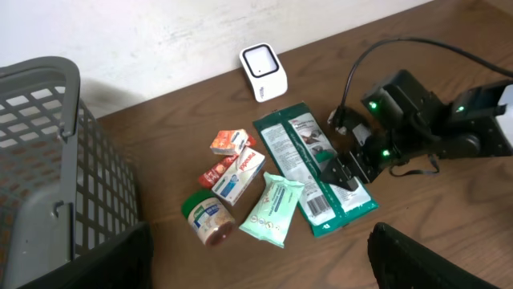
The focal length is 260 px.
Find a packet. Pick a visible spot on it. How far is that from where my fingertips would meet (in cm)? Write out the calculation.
Where the fingertips would meet: pixel (256, 237), depth ≈ 9.5 cm
Packet: pixel (266, 225), depth ≈ 47.4 cm
Ahead = object depth − fingertip depth = 47.4 − 9.5 = 37.9 cm
Right of the fingertips ≈ 1.5 cm
Down from the fingertips ≈ 11.2 cm
Total distance = √(ahead² + right² + down²) = √(37.9² + 1.5² + 11.2²) = 39.5 cm
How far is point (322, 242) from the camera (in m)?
0.474
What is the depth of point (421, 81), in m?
0.663
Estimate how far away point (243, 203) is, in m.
0.527
